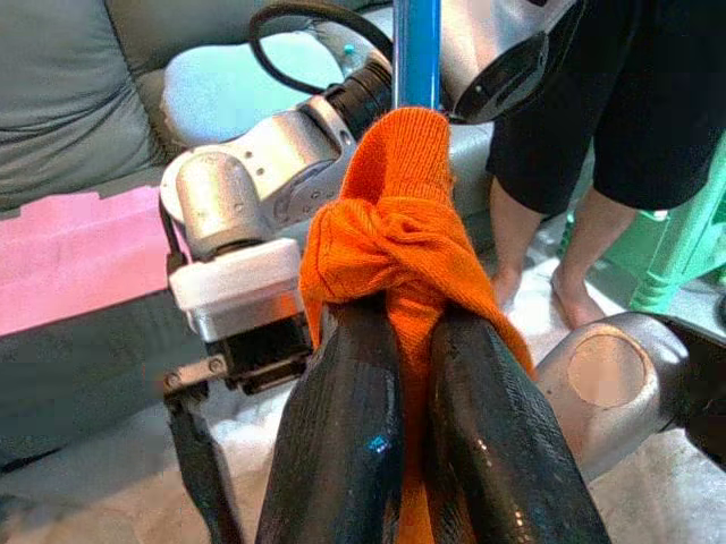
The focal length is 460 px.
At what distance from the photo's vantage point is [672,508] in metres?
0.818

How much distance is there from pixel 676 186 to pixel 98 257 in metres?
1.038

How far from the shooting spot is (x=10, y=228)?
88.0cm

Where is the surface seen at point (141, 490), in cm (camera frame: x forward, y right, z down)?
(89.5, -44.0, 43.6)

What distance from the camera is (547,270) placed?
127.9 cm

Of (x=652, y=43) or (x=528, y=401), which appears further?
(x=652, y=43)

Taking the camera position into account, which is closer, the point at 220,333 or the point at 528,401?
the point at 528,401

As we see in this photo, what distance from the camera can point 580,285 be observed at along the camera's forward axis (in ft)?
3.623

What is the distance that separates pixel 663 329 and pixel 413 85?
0.286 meters

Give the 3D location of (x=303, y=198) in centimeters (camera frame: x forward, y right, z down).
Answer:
(29.2, -3.9, -4.6)

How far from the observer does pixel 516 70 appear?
251 mm

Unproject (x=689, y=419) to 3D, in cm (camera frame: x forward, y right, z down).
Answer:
(29.8, 21.6, 9.9)

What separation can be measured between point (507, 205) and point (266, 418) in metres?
0.706

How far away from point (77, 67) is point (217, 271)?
105.5cm

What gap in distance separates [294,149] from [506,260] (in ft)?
2.983

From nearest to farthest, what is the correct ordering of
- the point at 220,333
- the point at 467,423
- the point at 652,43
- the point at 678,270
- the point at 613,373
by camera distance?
1. the point at 467,423
2. the point at 220,333
3. the point at 613,373
4. the point at 652,43
5. the point at 678,270

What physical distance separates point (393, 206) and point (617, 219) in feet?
3.295

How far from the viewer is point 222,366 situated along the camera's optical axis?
0.759 ft

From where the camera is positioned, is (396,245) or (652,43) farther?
(652,43)

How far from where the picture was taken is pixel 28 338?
71.3 cm

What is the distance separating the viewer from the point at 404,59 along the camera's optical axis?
111mm

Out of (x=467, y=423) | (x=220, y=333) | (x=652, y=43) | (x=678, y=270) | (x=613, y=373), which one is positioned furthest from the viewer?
(x=678, y=270)

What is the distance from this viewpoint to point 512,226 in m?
1.011
